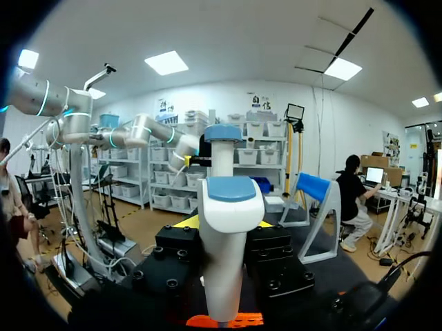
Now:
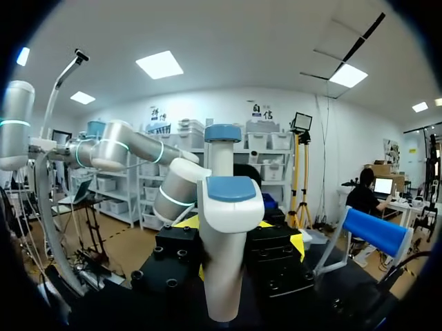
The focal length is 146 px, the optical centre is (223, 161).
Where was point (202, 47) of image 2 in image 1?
[204, 47]
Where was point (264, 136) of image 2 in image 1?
[260, 124]
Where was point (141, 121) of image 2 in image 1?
[151, 112]
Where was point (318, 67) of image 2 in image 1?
[311, 62]
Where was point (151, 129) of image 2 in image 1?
[160, 119]
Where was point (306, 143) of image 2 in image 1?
[300, 132]
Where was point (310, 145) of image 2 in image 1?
[304, 133]
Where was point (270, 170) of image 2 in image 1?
[266, 155]
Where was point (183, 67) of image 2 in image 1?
[188, 64]
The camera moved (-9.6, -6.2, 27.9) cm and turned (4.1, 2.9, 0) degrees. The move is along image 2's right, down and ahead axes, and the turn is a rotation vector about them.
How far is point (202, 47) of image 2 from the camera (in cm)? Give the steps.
Match in image 1: (204, 47)
Lens distortion: too large to triangulate
Depth by eye: about 144.6 cm
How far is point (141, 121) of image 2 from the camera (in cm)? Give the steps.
Match in image 1: (151, 112)
Lens distortion: too large to triangulate
Depth by eye: about 267.2 cm
